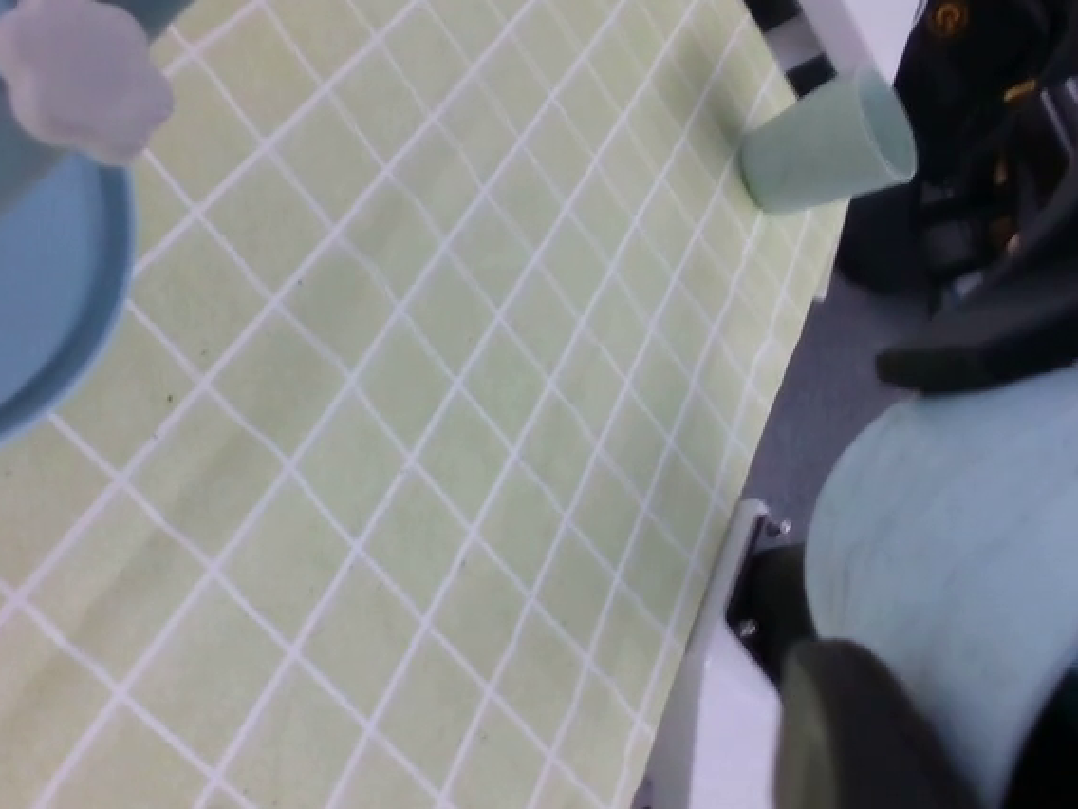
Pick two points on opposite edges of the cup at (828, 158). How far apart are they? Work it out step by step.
True size ≈ 6.6 cm
Opposite edges: (810, 96), (840, 198)
Apparent size = √((840 - 810)² + (198 - 96)²) = 106 px
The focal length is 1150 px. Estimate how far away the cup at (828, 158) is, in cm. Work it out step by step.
Depth = focal length · true size / apparent size = 1150 · 6.6 / 106 = 71.6 cm
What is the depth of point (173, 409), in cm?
37.4
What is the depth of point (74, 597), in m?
0.329
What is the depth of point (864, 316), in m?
2.657
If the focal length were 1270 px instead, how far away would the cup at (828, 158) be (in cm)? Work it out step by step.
Depth = focal length · true size / apparent size = 1270 · 6.6 / 106 = 79.1 cm
